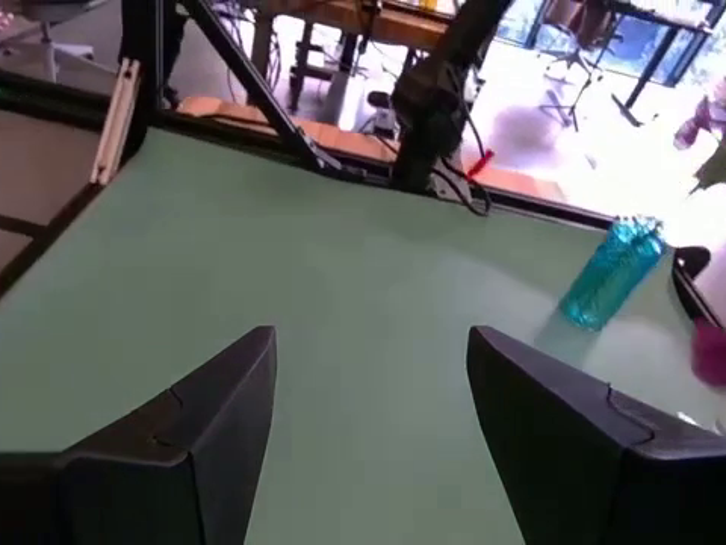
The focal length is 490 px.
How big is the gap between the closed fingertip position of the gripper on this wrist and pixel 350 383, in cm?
31.9

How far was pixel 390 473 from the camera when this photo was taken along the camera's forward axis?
369 millimetres

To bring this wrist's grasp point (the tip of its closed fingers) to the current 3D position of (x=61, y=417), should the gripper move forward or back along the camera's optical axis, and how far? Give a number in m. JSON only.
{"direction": "forward", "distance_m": 0.222}

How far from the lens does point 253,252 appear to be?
20.27 inches

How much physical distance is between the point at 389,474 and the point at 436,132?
0.411 meters

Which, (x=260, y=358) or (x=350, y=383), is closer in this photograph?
(x=260, y=358)

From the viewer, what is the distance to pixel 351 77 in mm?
2937

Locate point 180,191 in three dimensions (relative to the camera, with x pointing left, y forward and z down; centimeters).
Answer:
(21.4, 56.6, -9.5)

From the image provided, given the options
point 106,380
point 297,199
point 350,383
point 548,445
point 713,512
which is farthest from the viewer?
point 297,199

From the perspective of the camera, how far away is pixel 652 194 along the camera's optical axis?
9.654 ft

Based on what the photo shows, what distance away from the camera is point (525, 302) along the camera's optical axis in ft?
1.866

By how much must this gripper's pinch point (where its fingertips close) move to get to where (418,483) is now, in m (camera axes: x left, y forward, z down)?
(-0.036, 0.258, 0.139)

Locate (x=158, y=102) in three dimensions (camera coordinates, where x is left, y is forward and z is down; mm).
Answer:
(259, 606, -215)

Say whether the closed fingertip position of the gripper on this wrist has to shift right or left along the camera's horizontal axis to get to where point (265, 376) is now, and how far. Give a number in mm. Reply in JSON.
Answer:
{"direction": "left", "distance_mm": 23}

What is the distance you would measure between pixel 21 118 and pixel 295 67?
8.273 feet

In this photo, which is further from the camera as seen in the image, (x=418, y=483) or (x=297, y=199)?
(x=297, y=199)

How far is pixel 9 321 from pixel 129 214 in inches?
6.77

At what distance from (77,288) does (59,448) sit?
0.505ft

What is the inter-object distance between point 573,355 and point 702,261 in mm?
324

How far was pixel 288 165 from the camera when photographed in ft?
2.187

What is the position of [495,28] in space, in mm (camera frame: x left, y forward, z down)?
(-151, 564, -279)

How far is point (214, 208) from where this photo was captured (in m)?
0.556

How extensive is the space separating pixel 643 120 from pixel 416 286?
13.758 feet

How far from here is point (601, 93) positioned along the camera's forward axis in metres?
4.064

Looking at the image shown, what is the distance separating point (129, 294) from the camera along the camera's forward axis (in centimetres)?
43.0

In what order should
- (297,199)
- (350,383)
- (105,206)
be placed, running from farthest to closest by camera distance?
(297,199) > (105,206) > (350,383)
